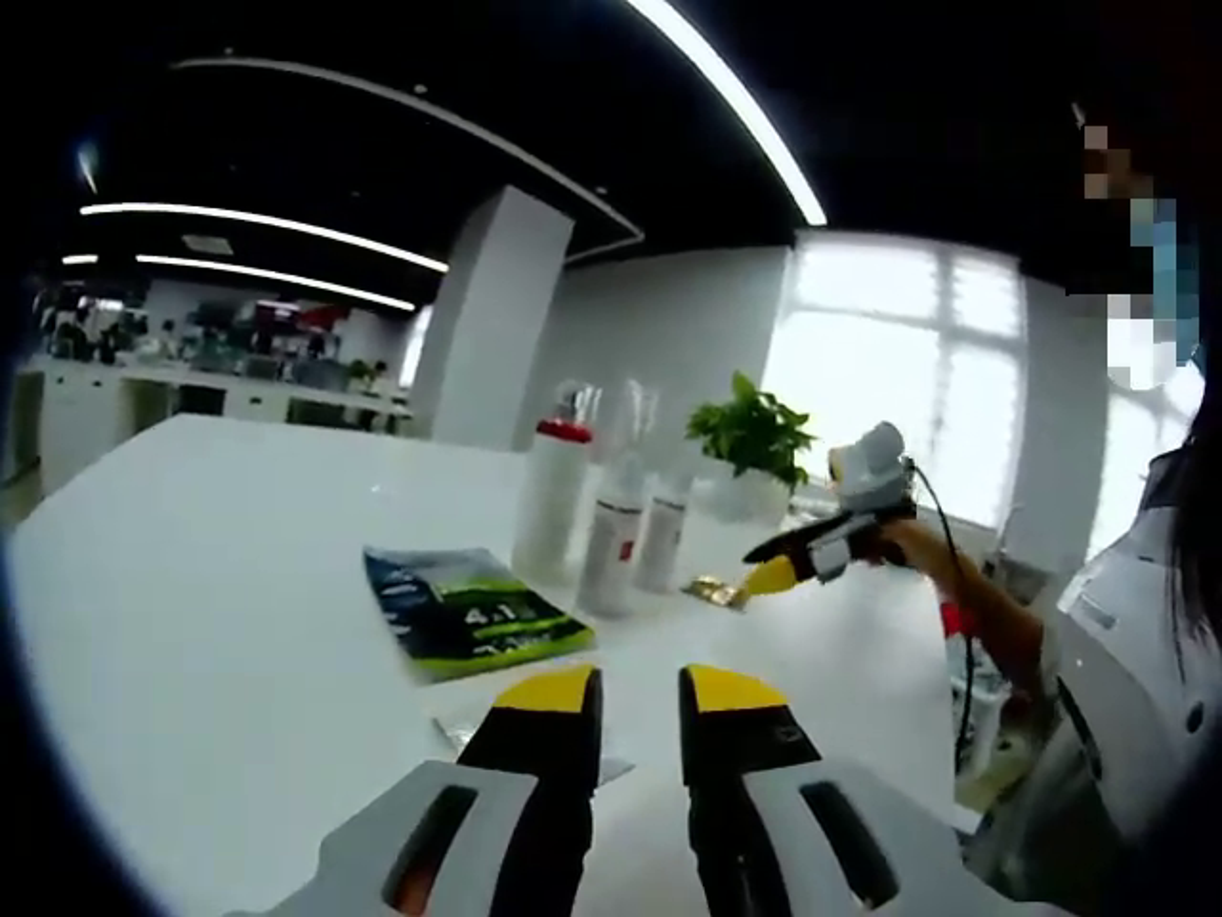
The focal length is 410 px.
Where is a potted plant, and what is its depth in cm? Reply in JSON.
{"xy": [753, 434], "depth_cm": 103.0}
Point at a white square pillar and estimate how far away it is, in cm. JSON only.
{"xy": [493, 300], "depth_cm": 264.4}
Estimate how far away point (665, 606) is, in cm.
34.1
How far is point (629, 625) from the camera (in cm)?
28.7
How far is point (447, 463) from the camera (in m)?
0.758
